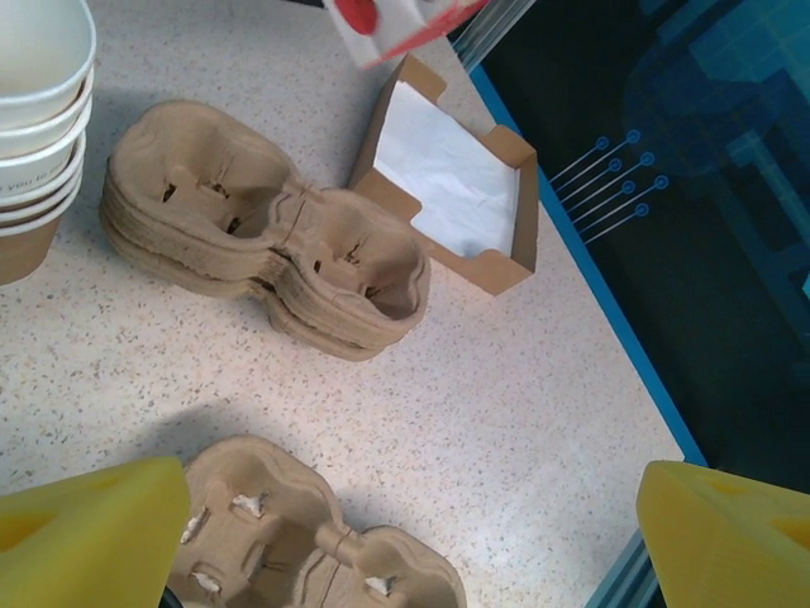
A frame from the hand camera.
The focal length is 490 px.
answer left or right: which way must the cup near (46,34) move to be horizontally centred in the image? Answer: Right
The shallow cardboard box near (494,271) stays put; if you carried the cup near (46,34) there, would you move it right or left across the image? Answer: Right
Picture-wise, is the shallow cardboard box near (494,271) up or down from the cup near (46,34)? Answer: Down
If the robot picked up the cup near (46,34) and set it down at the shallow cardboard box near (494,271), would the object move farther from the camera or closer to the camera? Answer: Farther
